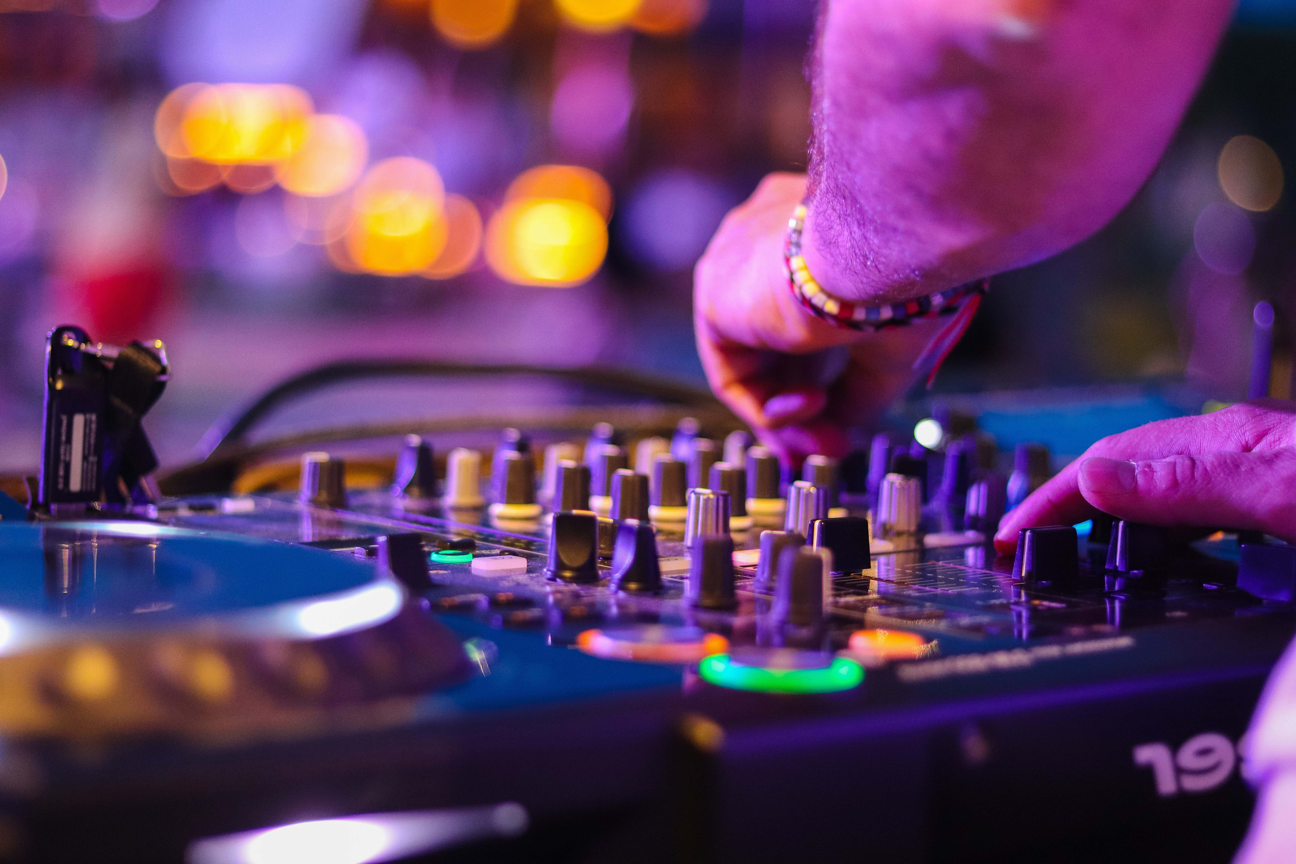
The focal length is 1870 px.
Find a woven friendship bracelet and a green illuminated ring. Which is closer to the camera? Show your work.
Woven friendship bracelet: at (866, 312), depth ≈ 59.9 cm
Green illuminated ring: at (780, 676), depth ≈ 42.2 cm
Compare the depths: 42.2 < 59.9
Closer to the camera: green illuminated ring
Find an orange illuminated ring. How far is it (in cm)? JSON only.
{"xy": [649, 647], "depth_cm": 43.7}
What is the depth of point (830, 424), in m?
0.684
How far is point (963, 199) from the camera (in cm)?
47.1
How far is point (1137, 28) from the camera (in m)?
0.436
